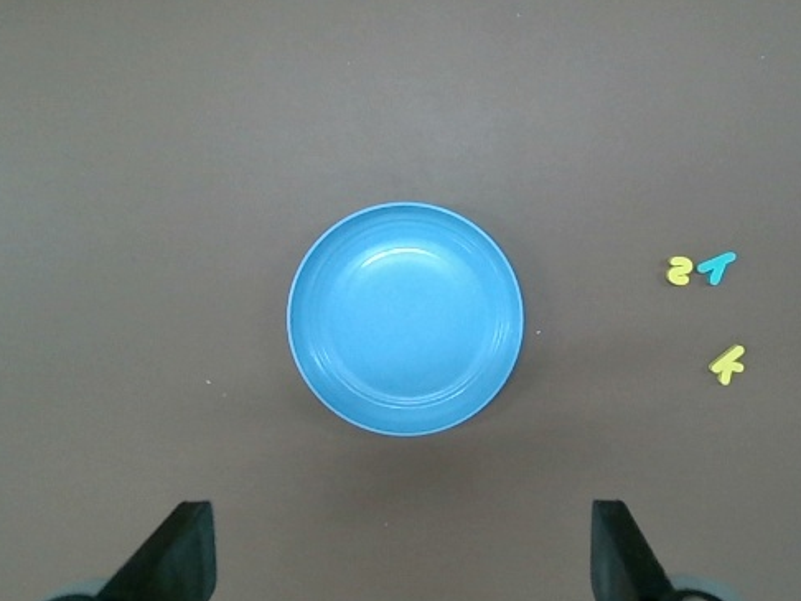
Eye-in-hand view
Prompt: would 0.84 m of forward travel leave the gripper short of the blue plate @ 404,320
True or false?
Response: false

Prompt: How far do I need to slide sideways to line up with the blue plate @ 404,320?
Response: left 1.0 in

